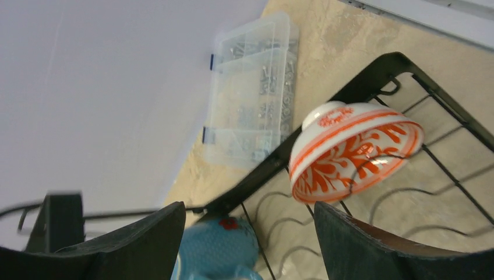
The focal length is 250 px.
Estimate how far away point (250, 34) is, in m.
0.350
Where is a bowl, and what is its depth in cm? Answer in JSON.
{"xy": [349, 154], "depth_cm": 25.2}
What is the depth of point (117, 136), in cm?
40.7
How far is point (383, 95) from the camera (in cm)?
24.3
